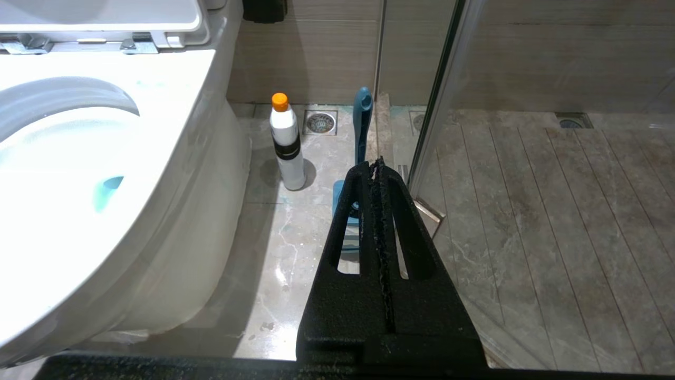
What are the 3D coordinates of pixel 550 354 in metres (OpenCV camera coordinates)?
(0.338, 0.259, 0.539)

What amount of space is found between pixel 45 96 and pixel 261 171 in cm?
39.9

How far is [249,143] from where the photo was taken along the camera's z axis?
820 mm

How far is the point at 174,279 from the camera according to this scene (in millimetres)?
510

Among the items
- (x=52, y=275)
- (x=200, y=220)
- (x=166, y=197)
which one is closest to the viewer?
(x=52, y=275)

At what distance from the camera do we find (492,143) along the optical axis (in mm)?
799

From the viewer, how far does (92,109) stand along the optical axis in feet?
1.757

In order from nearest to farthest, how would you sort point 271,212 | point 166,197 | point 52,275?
1. point 52,275
2. point 166,197
3. point 271,212

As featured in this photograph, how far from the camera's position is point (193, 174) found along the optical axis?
45.0cm

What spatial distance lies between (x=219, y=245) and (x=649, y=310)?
764 mm

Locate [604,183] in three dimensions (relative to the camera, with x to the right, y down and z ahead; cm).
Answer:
(55.3, -1.9, 70.1)

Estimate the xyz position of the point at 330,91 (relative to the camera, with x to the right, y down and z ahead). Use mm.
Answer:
(-24, -261, 875)

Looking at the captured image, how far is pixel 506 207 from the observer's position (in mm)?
689

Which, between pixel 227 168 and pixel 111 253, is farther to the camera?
pixel 227 168

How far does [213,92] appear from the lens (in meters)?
0.471

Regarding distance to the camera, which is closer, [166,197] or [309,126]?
[166,197]

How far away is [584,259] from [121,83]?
817 mm

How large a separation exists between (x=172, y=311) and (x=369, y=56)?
0.663 meters

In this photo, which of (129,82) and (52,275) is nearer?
(52,275)

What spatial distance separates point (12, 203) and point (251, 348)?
41.6 cm

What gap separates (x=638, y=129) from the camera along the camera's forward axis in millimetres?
788

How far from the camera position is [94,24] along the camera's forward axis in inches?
19.35

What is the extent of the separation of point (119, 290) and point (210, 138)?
0.224 metres
